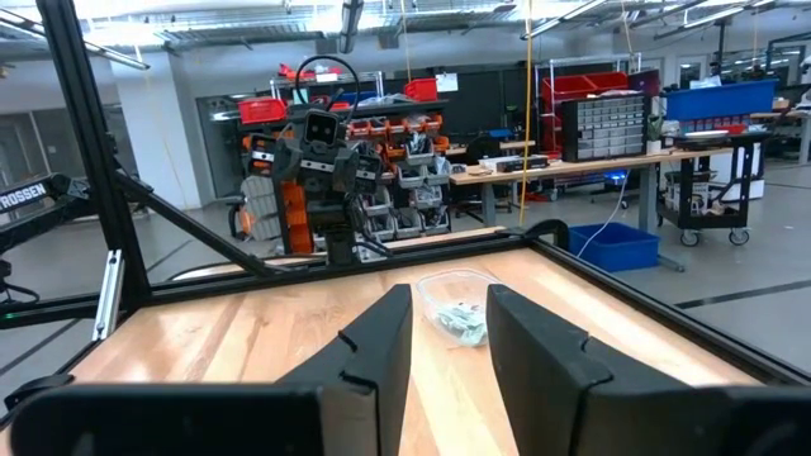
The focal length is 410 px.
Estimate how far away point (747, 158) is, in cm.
290.4
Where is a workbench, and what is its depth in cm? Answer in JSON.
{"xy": [558, 171], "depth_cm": 243.0}
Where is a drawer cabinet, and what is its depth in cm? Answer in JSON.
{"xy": [608, 127], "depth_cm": 256.6}
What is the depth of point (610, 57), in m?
4.835
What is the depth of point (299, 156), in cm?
57.3
